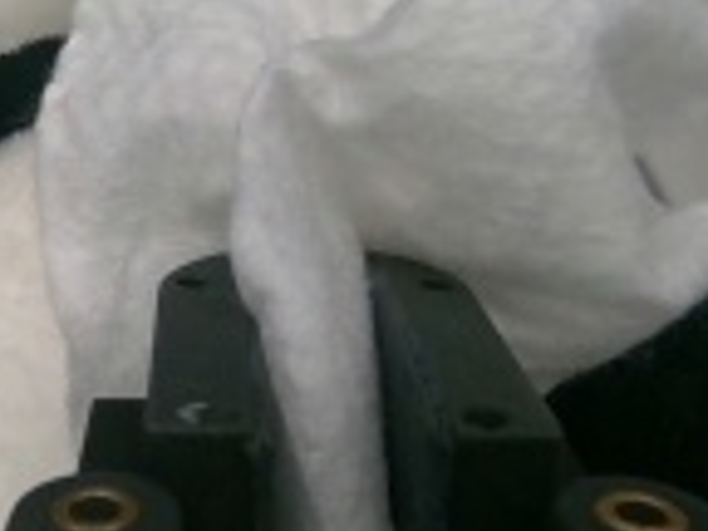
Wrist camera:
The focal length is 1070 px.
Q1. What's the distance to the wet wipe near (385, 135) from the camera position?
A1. Roughly 0.094 m from the viewpoint.

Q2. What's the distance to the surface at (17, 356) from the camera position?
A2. Roughly 0.105 m from the viewpoint.

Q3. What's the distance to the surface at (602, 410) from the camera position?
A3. Roughly 0.099 m from the viewpoint.

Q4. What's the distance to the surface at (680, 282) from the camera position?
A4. Roughly 0.098 m from the viewpoint.

